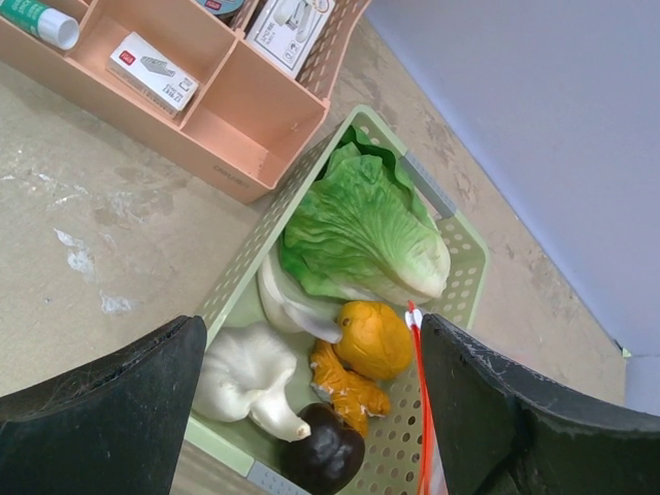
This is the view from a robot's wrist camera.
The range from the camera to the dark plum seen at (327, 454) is 31.2 centimeters.
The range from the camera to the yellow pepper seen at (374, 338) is 36.9 centimeters.
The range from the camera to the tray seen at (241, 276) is 28.0 centimeters.
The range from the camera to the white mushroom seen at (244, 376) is 31.9 centimeters.
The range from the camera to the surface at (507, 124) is 60.7 centimeters.
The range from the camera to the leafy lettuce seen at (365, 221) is 35.3 centimeters.
